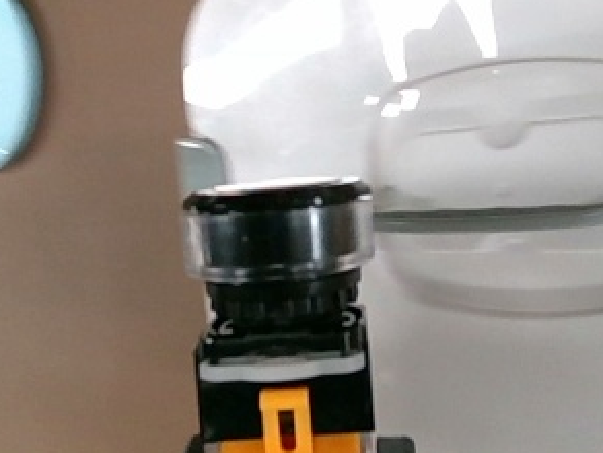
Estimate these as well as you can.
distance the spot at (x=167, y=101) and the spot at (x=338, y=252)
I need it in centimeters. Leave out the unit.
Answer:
50
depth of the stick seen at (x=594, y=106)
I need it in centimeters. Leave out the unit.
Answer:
stick not visible
